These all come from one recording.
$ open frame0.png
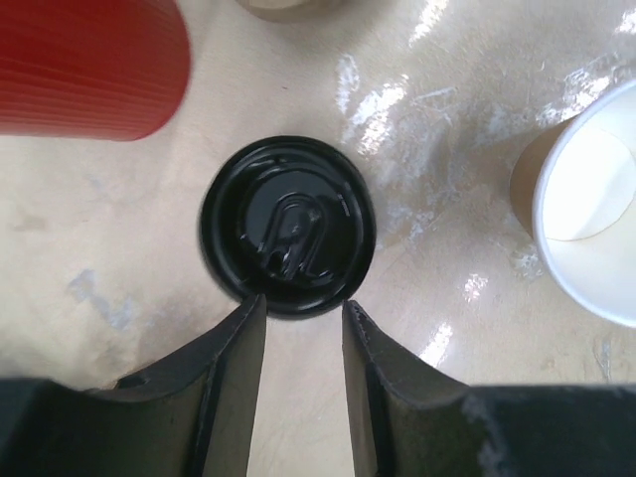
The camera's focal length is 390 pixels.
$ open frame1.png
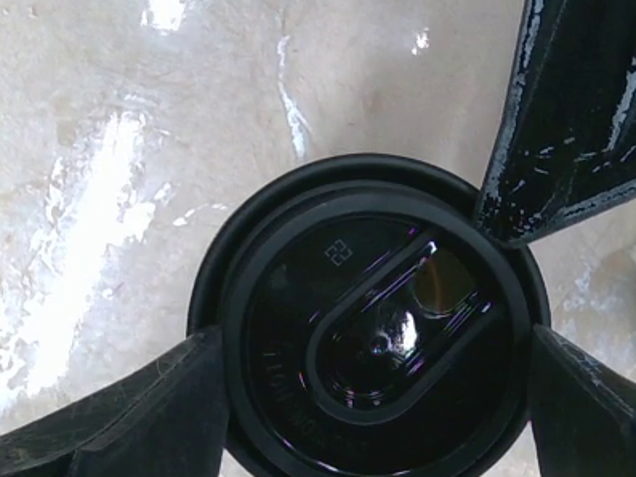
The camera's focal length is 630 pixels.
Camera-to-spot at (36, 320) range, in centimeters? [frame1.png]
24.5 centimeters
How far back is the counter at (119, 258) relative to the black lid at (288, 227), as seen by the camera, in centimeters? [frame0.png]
7.6 centimeters
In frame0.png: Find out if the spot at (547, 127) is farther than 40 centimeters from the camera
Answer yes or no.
no
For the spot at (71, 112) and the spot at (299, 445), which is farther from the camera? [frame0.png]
the spot at (299, 445)
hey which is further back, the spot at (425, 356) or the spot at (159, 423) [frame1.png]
the spot at (425, 356)
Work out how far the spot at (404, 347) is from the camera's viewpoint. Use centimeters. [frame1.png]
13.9 centimeters
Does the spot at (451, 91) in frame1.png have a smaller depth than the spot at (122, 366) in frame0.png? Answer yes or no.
yes
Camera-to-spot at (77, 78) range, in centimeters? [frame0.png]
16.9 centimeters
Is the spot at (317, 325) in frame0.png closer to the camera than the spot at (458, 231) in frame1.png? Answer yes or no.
no
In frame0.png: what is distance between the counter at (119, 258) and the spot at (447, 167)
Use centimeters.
23.4 centimeters
